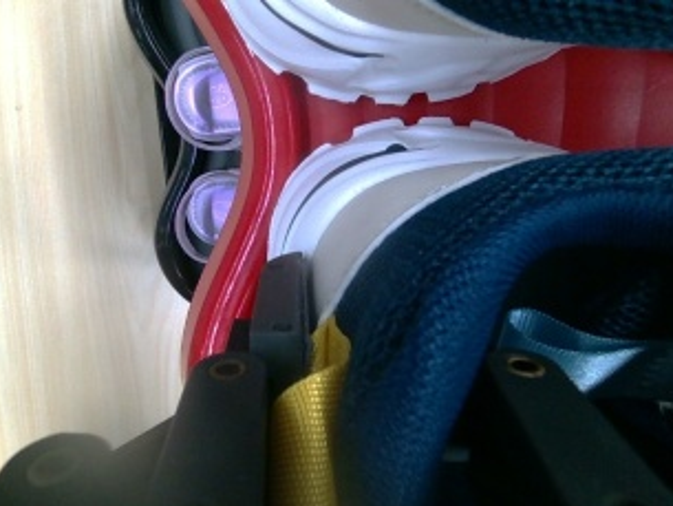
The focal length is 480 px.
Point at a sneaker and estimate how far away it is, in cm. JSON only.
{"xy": [385, 49], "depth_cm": 12.0}
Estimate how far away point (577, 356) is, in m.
0.086
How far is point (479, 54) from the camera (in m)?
0.121
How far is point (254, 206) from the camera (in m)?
0.149
